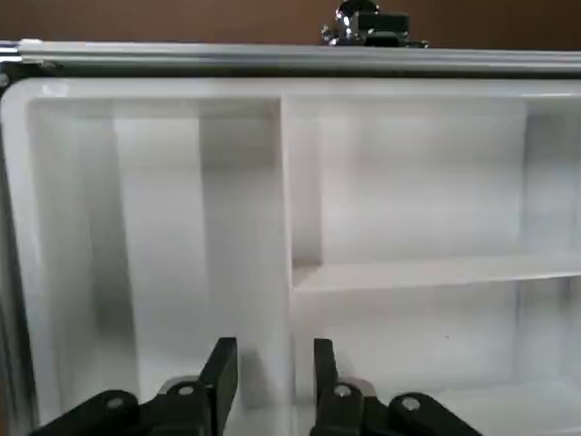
Distance from camera: which is greater, point (170, 38) or point (390, 265)?
Point (170, 38).
Find the distance between point (18, 222) and the camera. Measure in cm. Roughly is fine.
12 cm.
Need to know if point (357, 428) is further from the camera than point (346, 244). Reply YES or NO.
NO.
Give me the range from the camera to point (275, 94). Measure in cm. Roughly is fine.
13 cm.
Give me the range from the camera to point (347, 332). Measure in cm. Roughly is fine.
18 cm.
Roughly how far is point (18, 222) from point (390, 265) in the actual scene? Measure in cm. Roughly is fine.
14 cm.
